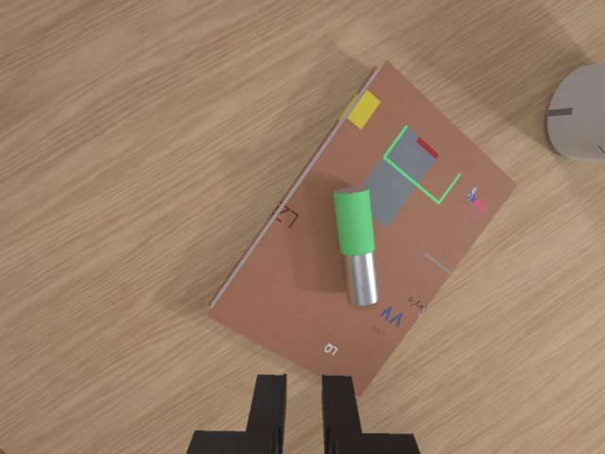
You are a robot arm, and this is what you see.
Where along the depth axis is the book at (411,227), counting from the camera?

9.4 inches.

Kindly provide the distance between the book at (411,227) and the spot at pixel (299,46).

5.2 inches.

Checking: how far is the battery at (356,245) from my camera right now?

8.3 inches.

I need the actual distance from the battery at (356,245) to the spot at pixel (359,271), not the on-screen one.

0.7 inches.

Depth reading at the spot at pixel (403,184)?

9.1 inches.

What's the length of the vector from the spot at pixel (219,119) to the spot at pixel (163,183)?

2.0 inches.

